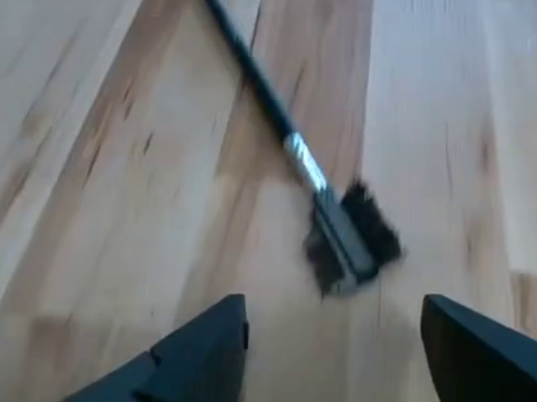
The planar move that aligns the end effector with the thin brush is 0.003 m right and 0.014 m up.
